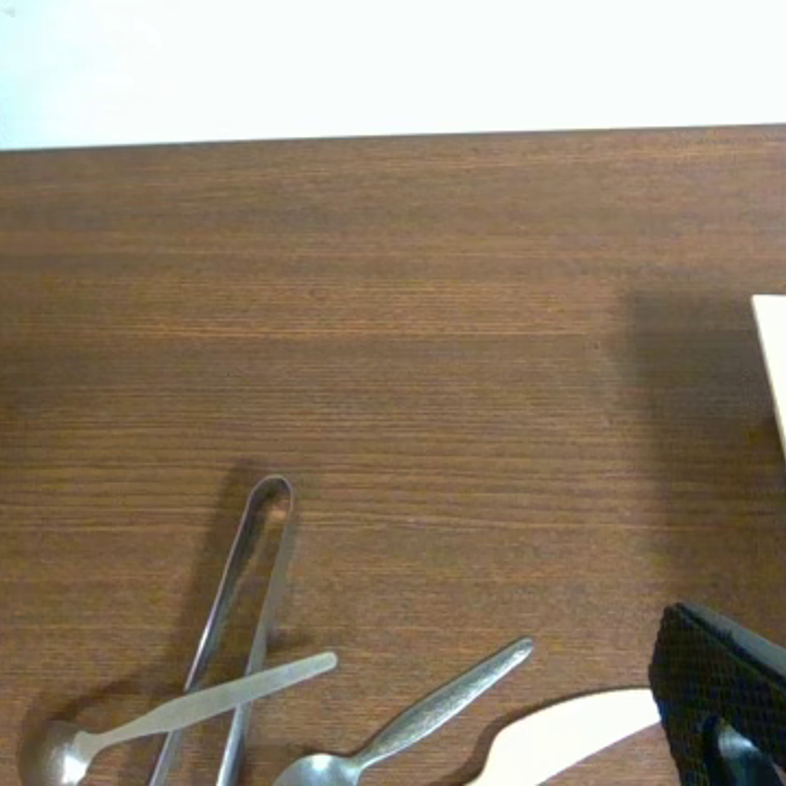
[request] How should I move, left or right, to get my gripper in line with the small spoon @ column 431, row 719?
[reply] Right, as far as I can tell.
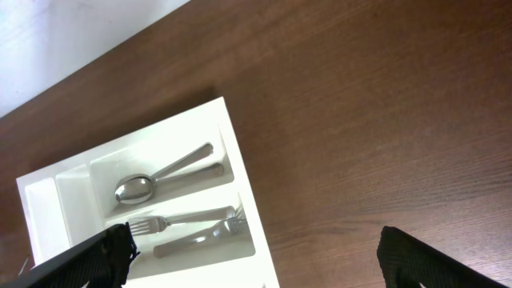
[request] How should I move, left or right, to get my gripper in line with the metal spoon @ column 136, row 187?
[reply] Left, as far as I can tell.
